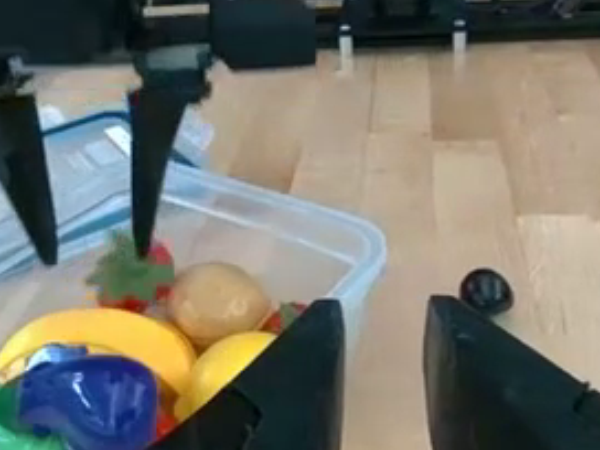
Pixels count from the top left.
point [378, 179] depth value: 46.9 cm
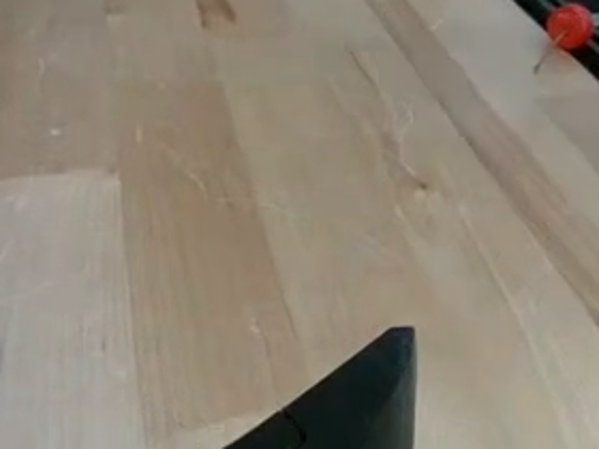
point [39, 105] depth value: 32.7 cm
